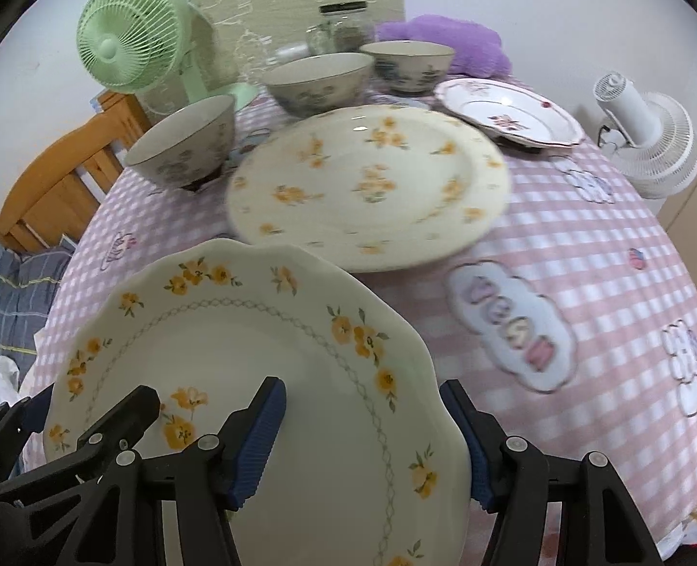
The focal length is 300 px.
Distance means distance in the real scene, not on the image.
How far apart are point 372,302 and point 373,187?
0.465 feet

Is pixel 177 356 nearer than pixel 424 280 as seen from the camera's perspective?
Yes

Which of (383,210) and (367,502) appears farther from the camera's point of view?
(383,210)

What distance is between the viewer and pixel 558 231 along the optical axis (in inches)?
7.32

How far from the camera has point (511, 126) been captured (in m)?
0.269

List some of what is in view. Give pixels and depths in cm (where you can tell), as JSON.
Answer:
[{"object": "purple plush", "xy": [450, 43]}, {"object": "scalloped cream plate", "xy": [246, 363], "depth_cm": 12.7}, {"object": "white fan", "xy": [648, 131]}, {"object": "pink-flowered plate", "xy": [507, 109], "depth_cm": 29.3}, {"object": "larger round yellow-flowered plate", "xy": [367, 184], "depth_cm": 22.5}]

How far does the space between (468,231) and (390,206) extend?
0.071m

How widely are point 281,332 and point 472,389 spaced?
0.099 meters

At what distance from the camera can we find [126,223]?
10.73 inches

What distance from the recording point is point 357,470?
94mm

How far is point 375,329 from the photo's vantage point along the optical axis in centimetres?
10.3

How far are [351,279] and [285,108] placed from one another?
0.262m

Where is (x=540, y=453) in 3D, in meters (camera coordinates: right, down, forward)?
(0.053, 0.046, 0.060)

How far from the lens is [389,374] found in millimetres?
98

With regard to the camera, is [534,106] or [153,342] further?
[534,106]

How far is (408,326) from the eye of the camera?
0.321 ft

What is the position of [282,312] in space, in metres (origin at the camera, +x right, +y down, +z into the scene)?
(-0.029, 0.012, 0.128)

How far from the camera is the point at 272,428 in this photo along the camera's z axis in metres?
0.092
